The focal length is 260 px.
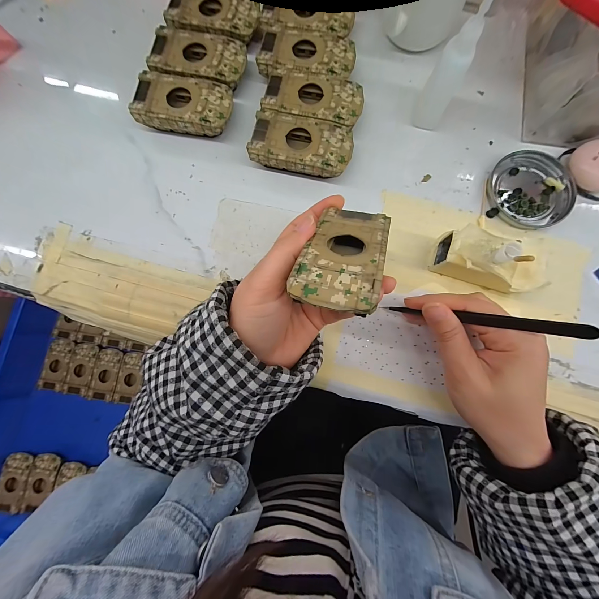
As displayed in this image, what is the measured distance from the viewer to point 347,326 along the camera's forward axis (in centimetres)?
24.2

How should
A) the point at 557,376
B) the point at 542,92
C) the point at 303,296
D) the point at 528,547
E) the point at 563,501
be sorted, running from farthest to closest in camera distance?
the point at 542,92 → the point at 557,376 → the point at 528,547 → the point at 563,501 → the point at 303,296

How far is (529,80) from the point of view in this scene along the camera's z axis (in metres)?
0.275

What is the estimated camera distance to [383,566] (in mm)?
186

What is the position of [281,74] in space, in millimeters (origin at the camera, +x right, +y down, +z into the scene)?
(-18, -225, 259)

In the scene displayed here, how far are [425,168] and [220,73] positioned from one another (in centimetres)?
23.1

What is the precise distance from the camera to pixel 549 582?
0.640 feet

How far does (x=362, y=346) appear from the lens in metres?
0.240

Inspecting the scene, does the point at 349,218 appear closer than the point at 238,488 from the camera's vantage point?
Yes

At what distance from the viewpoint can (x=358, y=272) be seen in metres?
0.144

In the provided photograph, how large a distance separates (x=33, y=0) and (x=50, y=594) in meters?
0.569

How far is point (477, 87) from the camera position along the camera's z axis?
0.924 ft

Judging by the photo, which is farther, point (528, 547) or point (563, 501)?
point (528, 547)

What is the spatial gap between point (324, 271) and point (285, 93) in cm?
22.0

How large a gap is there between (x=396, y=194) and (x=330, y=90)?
0.121m

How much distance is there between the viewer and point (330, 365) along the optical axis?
0.778 ft

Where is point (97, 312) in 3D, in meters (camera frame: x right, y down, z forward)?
(-0.197, 0.012, 0.252)

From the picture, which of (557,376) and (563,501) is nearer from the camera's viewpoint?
(563,501)

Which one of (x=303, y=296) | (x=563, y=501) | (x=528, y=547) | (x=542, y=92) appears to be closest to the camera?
(x=303, y=296)

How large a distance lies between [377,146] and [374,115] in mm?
35

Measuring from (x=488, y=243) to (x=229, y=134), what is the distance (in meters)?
0.277

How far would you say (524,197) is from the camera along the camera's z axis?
0.256 meters

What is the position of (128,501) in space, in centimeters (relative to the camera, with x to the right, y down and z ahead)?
(-12.8, 15.0, 19.3)
